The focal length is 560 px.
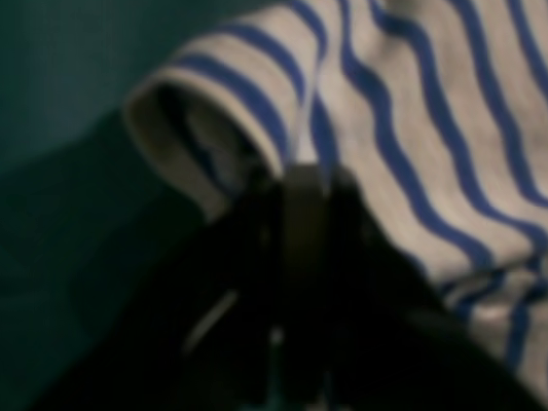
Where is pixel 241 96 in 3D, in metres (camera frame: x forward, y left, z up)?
(0.124, 0.007, 0.023)

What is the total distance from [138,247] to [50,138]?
38 mm

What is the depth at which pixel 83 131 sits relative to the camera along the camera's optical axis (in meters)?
0.16

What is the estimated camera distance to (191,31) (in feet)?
0.54

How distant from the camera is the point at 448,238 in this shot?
0.509 ft

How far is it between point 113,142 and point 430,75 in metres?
0.09

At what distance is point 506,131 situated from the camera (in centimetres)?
16.4

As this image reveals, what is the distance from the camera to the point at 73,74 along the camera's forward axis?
16.1 centimetres

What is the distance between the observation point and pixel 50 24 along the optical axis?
0.16 meters

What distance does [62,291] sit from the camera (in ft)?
0.53

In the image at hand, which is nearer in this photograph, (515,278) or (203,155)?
(203,155)

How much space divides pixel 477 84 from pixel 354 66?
3.8 cm

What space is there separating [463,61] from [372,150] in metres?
0.04

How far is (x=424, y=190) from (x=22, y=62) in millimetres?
116

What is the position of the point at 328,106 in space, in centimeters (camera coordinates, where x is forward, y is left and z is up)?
(15.2, -1.5, 2.6)

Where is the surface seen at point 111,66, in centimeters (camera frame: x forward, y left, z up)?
(16.2, 4.5, 3.8)

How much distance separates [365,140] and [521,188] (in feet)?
0.17

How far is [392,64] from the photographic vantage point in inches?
6.27

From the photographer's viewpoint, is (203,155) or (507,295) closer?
(203,155)

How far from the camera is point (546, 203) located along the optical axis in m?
0.16
